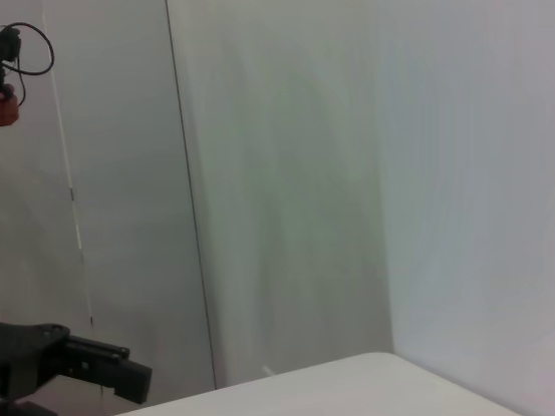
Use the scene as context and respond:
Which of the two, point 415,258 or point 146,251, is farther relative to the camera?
point 146,251

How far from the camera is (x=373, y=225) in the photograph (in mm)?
1092

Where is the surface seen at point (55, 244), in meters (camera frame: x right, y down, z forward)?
(-0.724, 0.119, 2.009)

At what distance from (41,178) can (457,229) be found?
1.662m

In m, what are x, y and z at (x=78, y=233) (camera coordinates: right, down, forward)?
(-0.655, 0.083, 2.025)

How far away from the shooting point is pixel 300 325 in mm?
1418

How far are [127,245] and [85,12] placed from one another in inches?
30.62

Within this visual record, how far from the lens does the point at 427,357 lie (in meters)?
0.724

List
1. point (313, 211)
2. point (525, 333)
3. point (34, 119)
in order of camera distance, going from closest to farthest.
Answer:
1. point (525, 333)
2. point (313, 211)
3. point (34, 119)

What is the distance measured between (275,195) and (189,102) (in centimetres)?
69.8

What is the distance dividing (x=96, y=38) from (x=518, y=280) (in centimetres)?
179.8

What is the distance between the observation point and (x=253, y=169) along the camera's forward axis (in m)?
1.562

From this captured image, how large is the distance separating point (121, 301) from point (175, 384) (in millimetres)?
345

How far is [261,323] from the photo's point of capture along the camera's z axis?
164.2cm

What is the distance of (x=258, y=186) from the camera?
154.7 centimetres

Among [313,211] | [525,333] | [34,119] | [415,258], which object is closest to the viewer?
[525,333]

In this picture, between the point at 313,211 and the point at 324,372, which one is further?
the point at 313,211

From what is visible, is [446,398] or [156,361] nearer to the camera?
[446,398]

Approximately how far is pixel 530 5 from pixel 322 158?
0.721 m

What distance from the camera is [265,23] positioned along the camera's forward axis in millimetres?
1401

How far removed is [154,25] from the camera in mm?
2097

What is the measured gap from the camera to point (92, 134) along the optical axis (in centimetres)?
203.6

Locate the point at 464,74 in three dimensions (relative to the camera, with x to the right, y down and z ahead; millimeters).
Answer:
(185, -132, 605)
